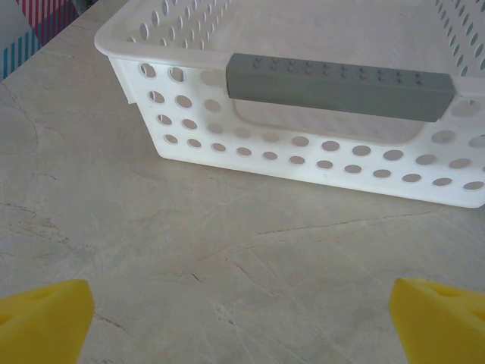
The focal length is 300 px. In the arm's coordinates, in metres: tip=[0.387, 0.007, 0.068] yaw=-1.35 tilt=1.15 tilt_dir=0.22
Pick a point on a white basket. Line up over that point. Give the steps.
White basket: at (396, 157)
Going straight down, the gripper lands at: (241, 335)
Offset right in the picture ≈ 0.075 m
Offset up in the picture ≈ 0.067 m
Picture right, in the arm's axes = (cos(yaw), sin(yaw)) = (cos(-1.35), sin(-1.35)) = (0.219, -0.976)
Picture up, in the arm's axes = (-sin(yaw), cos(yaw)) = (0.976, 0.219)
Move = offset right * picture right + offset up * picture up = 0.075 * (0.219, -0.976) + 0.067 * (0.976, 0.219) = (0.082, -0.059) m
Goal = tip + move = (0.387, 0.007) + (0.082, -0.059) = (0.469, -0.052) m
Length of the move = sqrt(0.082^2 + (-0.059)^2) = 0.101 m
Lined up before moving (within 0.02 m)? 0.101 >= 0.02, so no
